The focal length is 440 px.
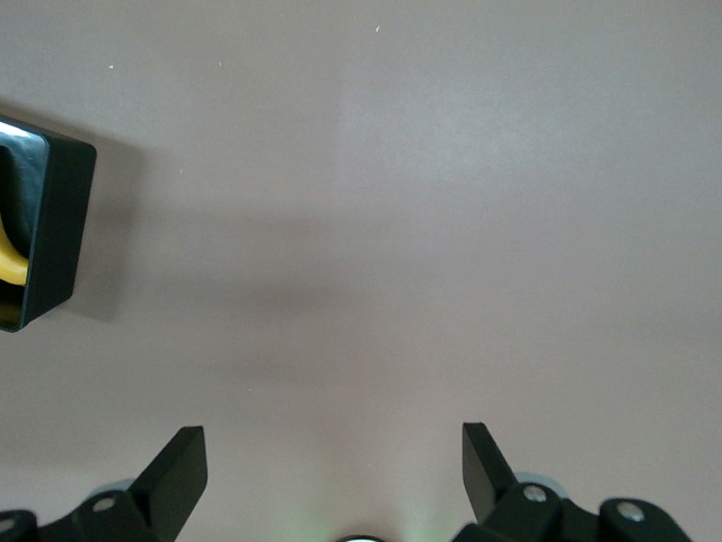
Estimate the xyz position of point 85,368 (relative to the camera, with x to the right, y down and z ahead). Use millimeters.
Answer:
(-416, 143, 646)

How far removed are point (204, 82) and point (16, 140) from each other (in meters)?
0.249

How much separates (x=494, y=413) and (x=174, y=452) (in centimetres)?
58.8

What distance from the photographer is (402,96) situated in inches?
21.28

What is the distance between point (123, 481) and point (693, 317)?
2.903ft

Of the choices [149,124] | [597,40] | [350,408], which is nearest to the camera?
[597,40]

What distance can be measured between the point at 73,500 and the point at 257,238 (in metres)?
0.543

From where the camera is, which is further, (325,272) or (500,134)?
(325,272)

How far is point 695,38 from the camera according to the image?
513mm

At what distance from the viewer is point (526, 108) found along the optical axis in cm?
53.8

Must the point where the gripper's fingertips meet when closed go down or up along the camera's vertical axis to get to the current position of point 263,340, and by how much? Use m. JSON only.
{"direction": "down", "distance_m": 0.037}

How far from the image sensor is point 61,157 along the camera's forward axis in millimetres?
490

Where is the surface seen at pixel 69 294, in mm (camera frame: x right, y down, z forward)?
(-413, 30, 606)

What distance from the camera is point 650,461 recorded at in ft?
2.121

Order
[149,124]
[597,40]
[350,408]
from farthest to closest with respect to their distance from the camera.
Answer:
1. [350,408]
2. [149,124]
3. [597,40]

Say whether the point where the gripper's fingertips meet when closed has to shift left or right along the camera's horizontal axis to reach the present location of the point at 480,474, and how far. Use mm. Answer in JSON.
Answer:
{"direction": "right", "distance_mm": 44}

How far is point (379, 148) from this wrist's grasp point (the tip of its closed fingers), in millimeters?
450

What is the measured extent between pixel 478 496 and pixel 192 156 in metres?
0.552

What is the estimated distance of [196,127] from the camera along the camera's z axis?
55.8cm

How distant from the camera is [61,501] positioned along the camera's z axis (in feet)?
2.317

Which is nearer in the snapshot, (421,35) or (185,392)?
(421,35)

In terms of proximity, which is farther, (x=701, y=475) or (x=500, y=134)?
(x=701, y=475)

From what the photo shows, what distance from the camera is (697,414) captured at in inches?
24.63

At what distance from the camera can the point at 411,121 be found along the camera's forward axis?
0.547 m

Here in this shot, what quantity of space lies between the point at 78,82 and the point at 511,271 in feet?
2.008

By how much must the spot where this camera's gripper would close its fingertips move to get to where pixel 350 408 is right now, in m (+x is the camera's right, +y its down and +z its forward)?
(-0.009, 0.140, 0.481)

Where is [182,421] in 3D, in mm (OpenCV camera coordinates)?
(-277, 227, 662)
